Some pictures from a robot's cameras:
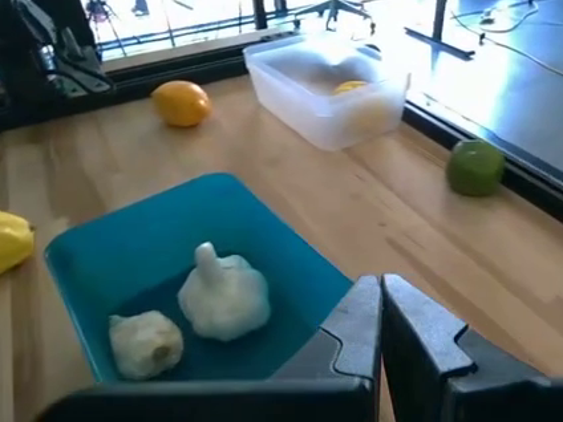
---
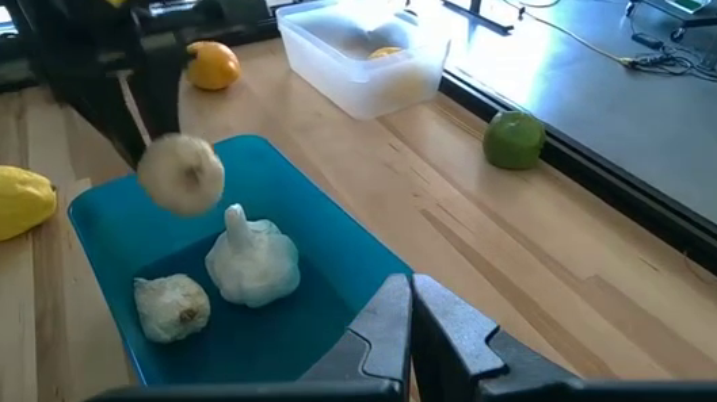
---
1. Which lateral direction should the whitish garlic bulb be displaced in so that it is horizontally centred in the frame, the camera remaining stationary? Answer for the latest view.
right
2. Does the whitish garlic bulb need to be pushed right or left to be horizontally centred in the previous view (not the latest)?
right
